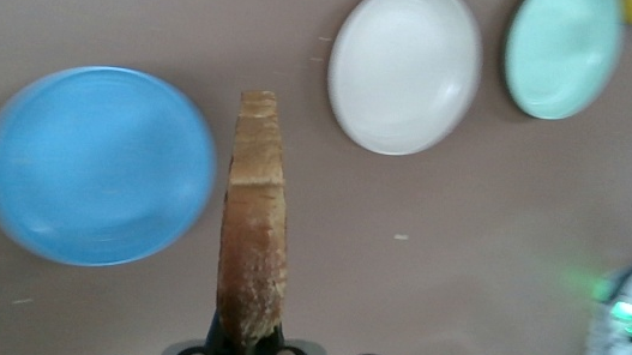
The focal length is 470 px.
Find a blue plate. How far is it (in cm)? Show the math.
Position in the image: (97, 164)
Endpoints: (97, 67), (97, 264)
Size in the image = 264 - 67 = 197 px
True size ≈ 19.7 cm
Depth = focal length × true size / size in the image = 470 × 19.7 / 197 = 47.0 cm
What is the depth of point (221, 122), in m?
0.49
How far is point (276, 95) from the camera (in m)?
0.51
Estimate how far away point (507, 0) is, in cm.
58.8
